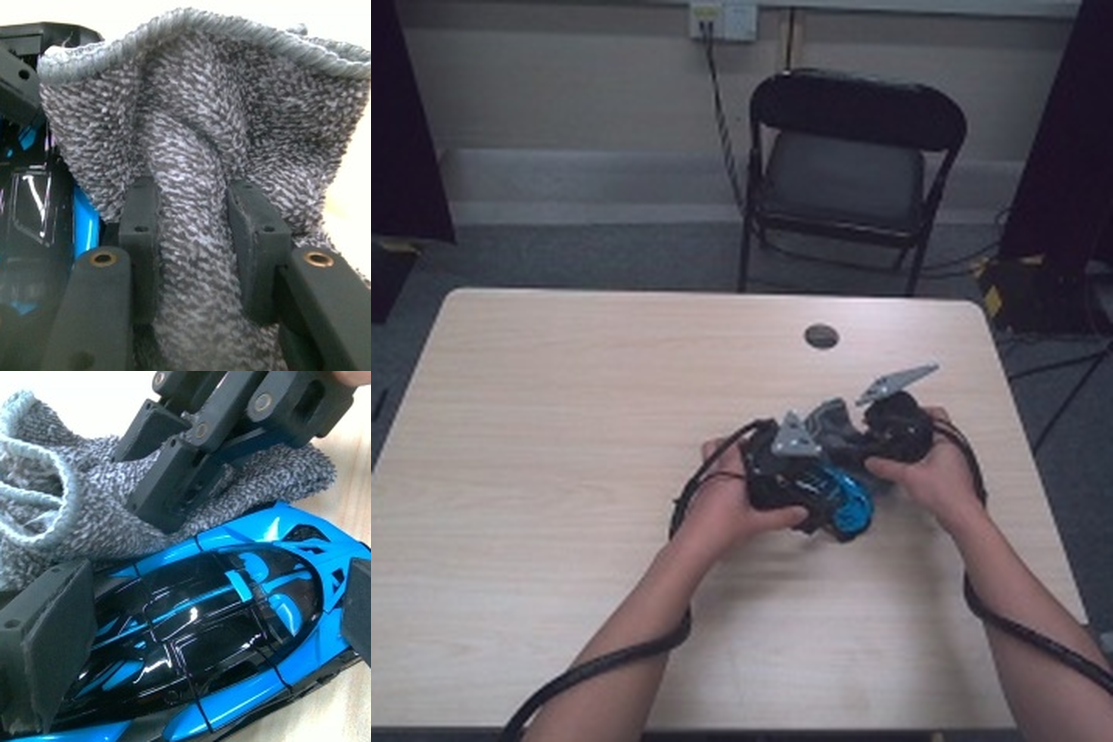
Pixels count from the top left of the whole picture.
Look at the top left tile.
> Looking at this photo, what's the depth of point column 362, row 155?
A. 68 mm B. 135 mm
B.
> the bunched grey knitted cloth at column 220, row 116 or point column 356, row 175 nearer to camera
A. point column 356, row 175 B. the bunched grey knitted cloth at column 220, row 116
B.
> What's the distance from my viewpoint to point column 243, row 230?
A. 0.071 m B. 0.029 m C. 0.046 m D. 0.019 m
A.
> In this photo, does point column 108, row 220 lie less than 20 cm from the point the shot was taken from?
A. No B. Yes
B.
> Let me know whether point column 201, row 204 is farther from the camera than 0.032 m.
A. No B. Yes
B.
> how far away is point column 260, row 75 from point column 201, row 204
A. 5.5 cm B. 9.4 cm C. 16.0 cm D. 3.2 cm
D.
